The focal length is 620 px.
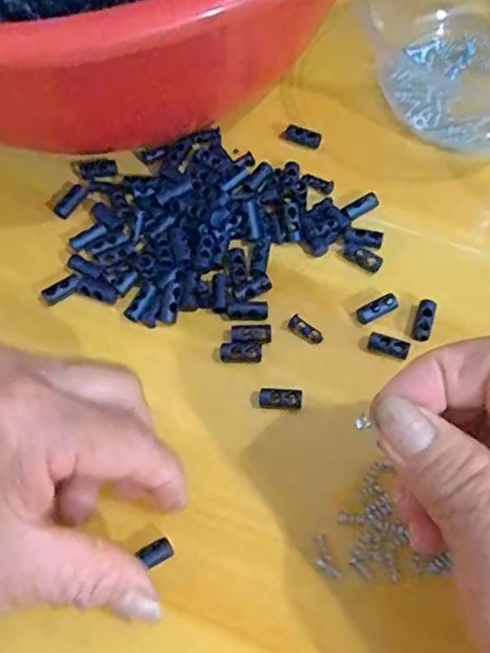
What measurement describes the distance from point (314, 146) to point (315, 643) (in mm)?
235

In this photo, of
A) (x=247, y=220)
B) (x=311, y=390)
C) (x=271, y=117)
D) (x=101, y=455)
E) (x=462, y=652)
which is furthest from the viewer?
(x=271, y=117)

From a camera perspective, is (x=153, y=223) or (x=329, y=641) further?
(x=153, y=223)

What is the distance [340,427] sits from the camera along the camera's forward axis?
0.261 meters

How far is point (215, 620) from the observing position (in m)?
0.231

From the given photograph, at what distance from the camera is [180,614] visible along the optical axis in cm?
23.2

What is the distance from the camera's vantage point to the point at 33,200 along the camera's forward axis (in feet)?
1.061

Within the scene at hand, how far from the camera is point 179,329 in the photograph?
11.13 inches

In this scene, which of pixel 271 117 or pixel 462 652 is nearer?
pixel 462 652

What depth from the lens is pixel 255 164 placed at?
1.048ft

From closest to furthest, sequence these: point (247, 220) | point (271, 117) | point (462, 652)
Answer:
point (462, 652) < point (247, 220) < point (271, 117)

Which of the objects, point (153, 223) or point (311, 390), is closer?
point (311, 390)

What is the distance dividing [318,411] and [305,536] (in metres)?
0.053

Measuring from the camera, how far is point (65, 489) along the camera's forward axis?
8.95 inches

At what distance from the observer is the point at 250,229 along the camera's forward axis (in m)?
0.296

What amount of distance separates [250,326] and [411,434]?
117 millimetres

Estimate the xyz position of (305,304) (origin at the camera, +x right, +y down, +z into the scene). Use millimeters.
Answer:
(28, -10, 284)

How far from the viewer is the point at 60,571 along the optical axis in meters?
0.189

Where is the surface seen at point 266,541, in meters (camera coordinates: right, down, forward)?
(0.009, 0.085, 0.240)

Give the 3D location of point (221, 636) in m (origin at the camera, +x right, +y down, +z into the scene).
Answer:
(-0.009, 0.116, 0.229)

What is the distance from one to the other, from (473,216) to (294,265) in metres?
0.093

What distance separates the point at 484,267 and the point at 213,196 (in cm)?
13.4

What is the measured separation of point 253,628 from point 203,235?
0.169m
